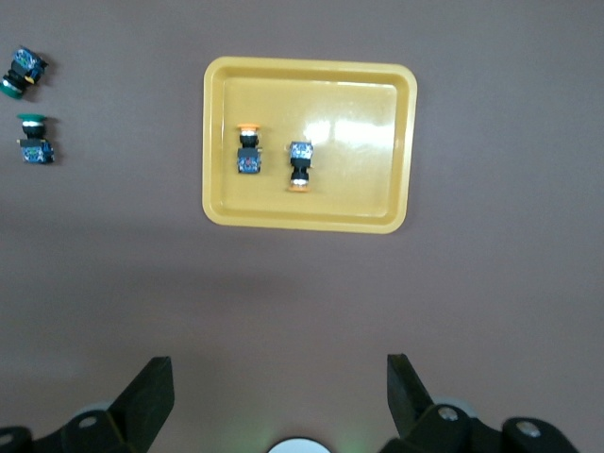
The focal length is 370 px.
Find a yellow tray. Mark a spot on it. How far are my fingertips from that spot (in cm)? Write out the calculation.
Where the fingertips would meet: at (280, 360), depth ≈ 16.4 cm
Yellow tray: at (215, 142), depth ≈ 59.6 cm
Forward = object depth − fingertip depth = 59.6 − 16.4 = 43.2 cm
Right of the fingertips ≈ -13.4 cm
Down from the fingertips ≈ -20.0 cm
Total distance = √(forward² + right² + down²) = √(43.2² + (-13.4)² + (-20.0)²) = 49.5 cm
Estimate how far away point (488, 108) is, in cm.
58.7
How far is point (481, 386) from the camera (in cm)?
66.0
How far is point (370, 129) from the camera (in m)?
0.599
